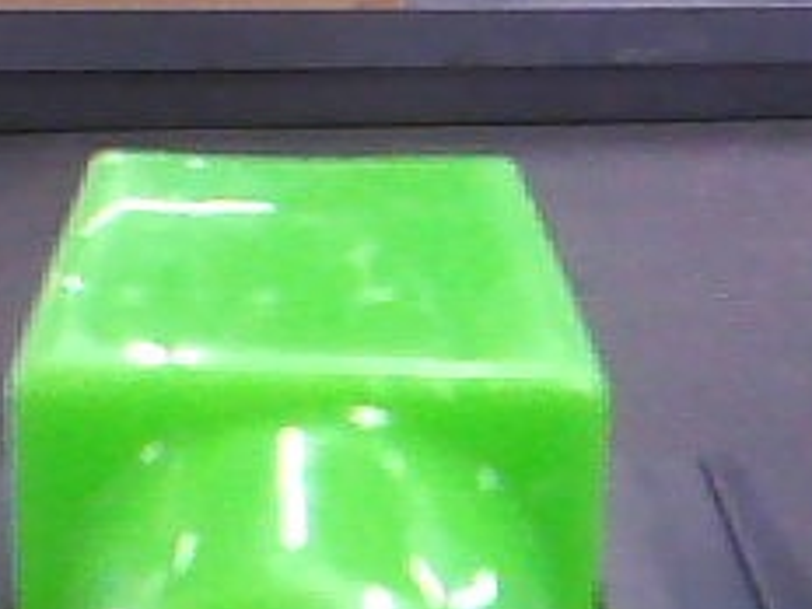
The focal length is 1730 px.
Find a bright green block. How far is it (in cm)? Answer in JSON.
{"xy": [313, 407], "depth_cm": 8.8}
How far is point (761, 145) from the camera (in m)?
1.015
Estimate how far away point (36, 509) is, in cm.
8.9
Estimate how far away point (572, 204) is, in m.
0.934
